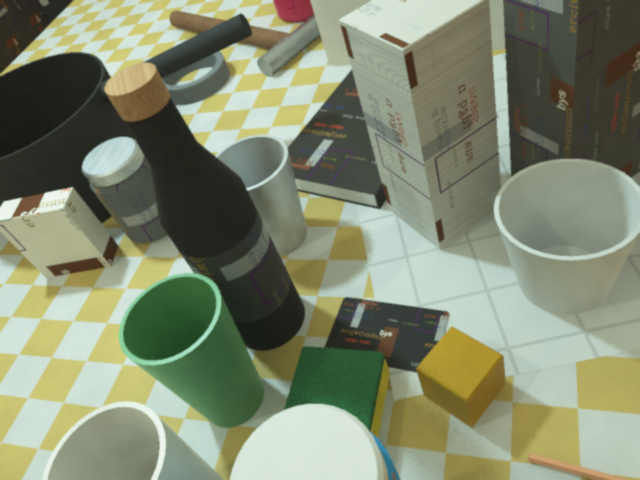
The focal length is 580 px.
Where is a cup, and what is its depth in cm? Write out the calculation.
Position in the image: (568, 226)
Endpoints: (567, 159), (567, 313)
Size in the image = 313 - 159 = 154 px
Physical size: about 10.6 cm
Distance = focal length * physical size / size in the image = 580 * 10.6 / 154 = 39.9 cm
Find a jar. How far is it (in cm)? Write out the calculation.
Position in the image: (125, 187)
Endpoints: (102, 144), (155, 240)
Size in the image = sqrt((155 - 102)^2 + (240 - 144)^2) = 110 px
Physical size: about 10.3 cm
Distance = focal length * physical size / size in the image = 580 * 10.3 / 110 = 54.3 cm
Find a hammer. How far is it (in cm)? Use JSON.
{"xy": [260, 38], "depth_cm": 77.2}
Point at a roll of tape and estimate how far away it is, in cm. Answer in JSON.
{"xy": [201, 85], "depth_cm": 73.1}
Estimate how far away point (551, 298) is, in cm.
39.2
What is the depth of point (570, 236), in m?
0.43
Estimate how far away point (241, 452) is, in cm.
23.9
